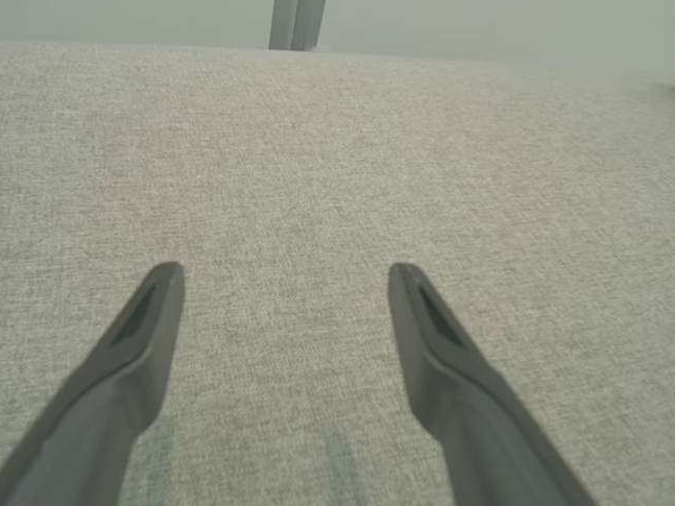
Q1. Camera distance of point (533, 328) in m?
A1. 0.183

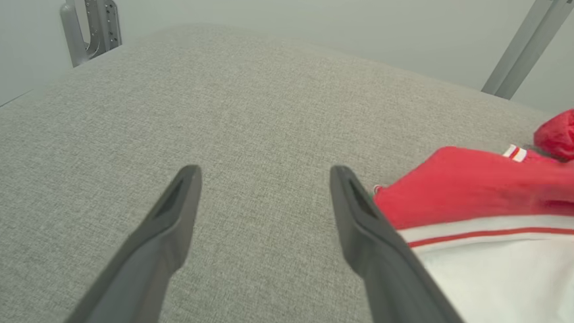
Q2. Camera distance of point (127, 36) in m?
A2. 0.796

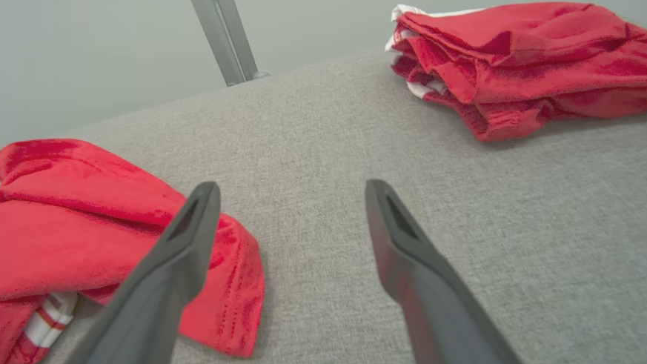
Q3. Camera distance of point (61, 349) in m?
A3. 0.186

